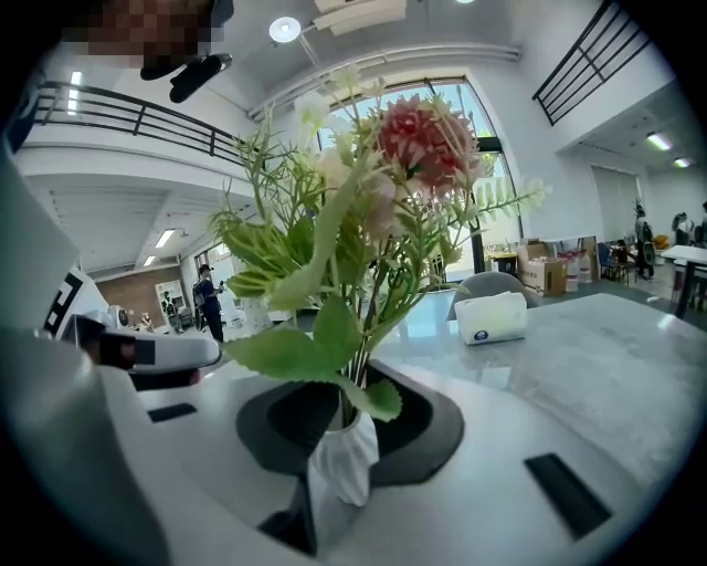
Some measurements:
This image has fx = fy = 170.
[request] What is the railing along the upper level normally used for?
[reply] Keeping people from falling
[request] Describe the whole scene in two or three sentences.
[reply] A small white vase of flowers and green leaves stands in the foreground, with a pale tabletop behind it. Beyond the table is a bright, high-ceilinged indoor space with a large window, upper-level railings and cardboard boxes. A few people are standing in the background.
[request] Pixel [245, 206] or the tissue box near [492, 317]: which one is farther away from the camera?
[reply] Pixel [245, 206].
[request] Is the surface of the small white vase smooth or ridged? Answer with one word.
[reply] Ridged
[request] Compare the depth of pixel [228, 307] and pixel [295, 134]. Which is farther?
[reply] Pixel [228, 307].
[request] Less than 1 meter between the lens and pixel [486, 233]? Reply YES or NO.
[reply] NO.
[request] distance pixel [486, 233] and the tissue box near [492, 317]
Report lengths in meters.
[reply] About 3.23 meters.
